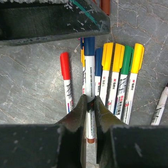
Query: Now find how far the red-capped pen seen at (x=65, y=74) is from the dark blue cap seen at (x=89, y=46). [cm] Leave out the unit.
Result: 9.2
Query: Quick one: the dark blue cap seen at (x=89, y=46) or the red-capped pen seen at (x=65, y=74), which is farther out from the camera?
Result: red-capped pen
Query: distance camera pixel (x=49, y=119)
[cm] Leave out the unit.
Result: 23.5
Query: Could you estimate how far pixel (x=123, y=51) is from the camera, in cm? Leave out the unit.
Result: 18.8
Query: Camera-to-pixel (x=87, y=85) range, in cm? Leave out the unit.
Result: 13.7
Query: what depth is pixel (x=114, y=24) at
[cm] Leave out the unit.
Result: 19.7
Query: Find the distance between pixel (x=128, y=101) and the camera. [cm] Leave out the unit.
Result: 19.6
